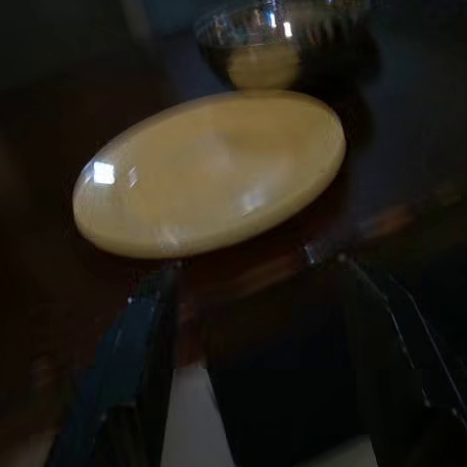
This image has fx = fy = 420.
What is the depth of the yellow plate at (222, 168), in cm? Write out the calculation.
True size ≈ 19.2 cm
Edge pixels: (74, 218), (342, 129)
Size in pixels = √((342 - 74)² + (218 - 129)²) = 282 px
Depth = focal length × true size / size in pixels = 420 × 19.2 / 282 = 28.6 cm
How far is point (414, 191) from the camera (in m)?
0.25
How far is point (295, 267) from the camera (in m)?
0.23
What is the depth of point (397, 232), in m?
0.24
